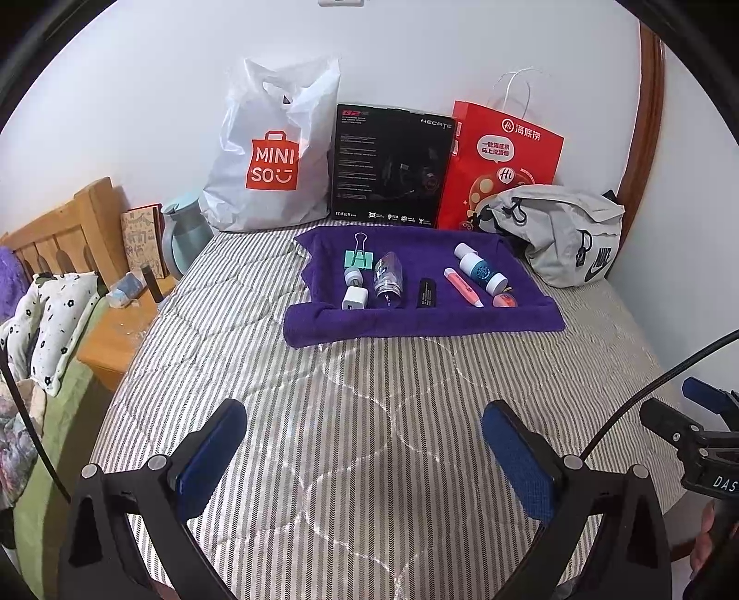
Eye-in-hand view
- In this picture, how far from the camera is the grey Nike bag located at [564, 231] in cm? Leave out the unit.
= 38.0
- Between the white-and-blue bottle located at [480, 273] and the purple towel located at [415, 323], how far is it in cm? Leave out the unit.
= 15.7
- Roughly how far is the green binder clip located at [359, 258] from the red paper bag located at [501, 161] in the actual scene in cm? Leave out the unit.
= 32.5
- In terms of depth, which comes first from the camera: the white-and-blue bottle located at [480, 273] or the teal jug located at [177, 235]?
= white-and-blue bottle
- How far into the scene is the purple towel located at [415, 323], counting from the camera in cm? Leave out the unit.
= 32.1
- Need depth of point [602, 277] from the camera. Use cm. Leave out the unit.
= 51.2
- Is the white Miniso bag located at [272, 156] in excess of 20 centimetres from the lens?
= yes
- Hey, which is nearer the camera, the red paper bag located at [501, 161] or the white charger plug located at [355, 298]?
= white charger plug
